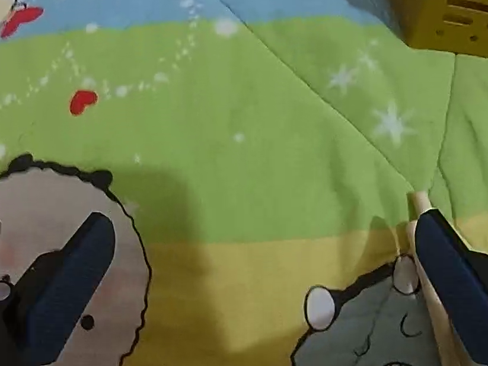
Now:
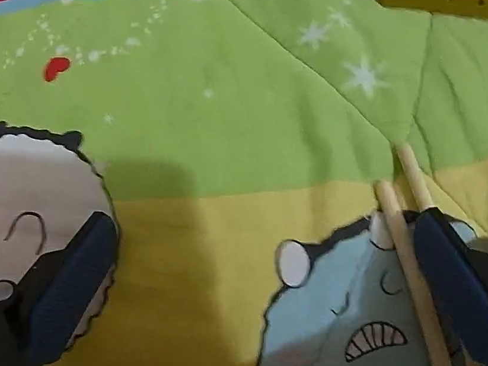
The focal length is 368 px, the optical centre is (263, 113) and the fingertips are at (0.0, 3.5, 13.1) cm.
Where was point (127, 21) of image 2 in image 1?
[154, 55]
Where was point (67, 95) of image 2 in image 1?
[94, 130]
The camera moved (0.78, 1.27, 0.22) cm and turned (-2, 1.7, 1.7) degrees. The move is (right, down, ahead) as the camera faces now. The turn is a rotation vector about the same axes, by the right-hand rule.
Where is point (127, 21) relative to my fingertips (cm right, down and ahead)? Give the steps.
In image 1: (154, 55)
Lens distortion: too large to triangulate
Estimated depth ≈ 17.1 cm
Right of the camera ≈ -6.8 cm
Down from the camera ≈ -4.6 cm
From the fingertips = (right, down, depth) − fingertips = (-6.8, -4.6, 17.1) − (0.0, 3.5, 13.1) = (-6.8, -8.1, 4.0) cm
Would closing now pinch that exact spot? no
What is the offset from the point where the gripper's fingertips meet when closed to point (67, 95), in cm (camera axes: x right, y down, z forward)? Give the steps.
In image 1: (94, 130)
Lens distortion: too large to triangulate
Estimated depth ≈ 14.4 cm
Right of the camera ≈ -8.6 cm
Down from the camera ≈ -0.8 cm
From the fingertips = (right, down, depth) − fingertips = (-8.6, -0.8, 14.4) − (0.0, 3.5, 13.1) = (-8.6, -4.3, 1.3) cm
Would closing now pinch that exact spot? no
